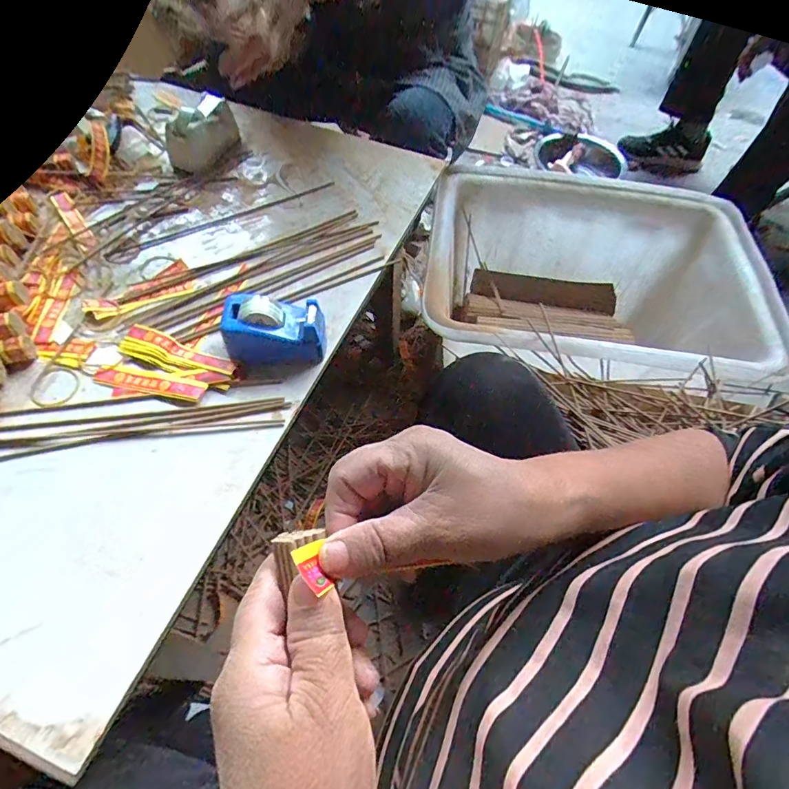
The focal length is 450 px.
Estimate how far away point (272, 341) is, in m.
0.43
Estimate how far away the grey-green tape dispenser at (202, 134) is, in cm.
64.3
